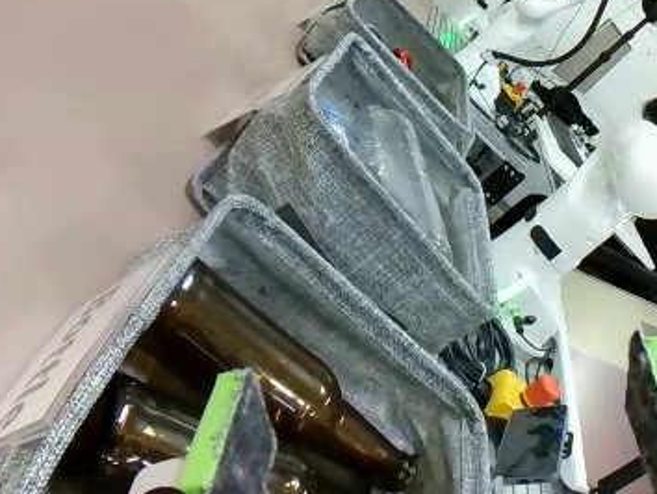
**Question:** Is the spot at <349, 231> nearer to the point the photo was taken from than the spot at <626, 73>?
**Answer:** Yes.

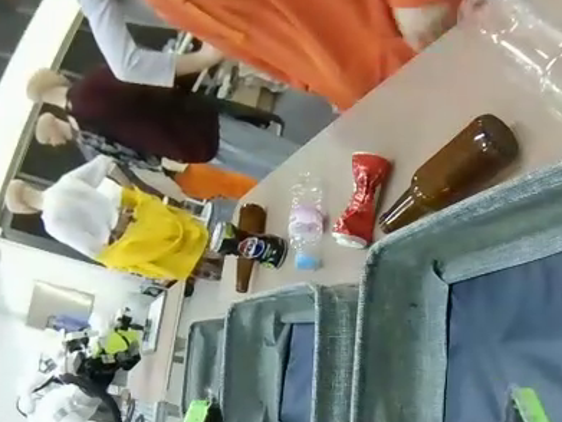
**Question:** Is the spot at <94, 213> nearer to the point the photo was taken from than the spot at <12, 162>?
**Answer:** Yes.

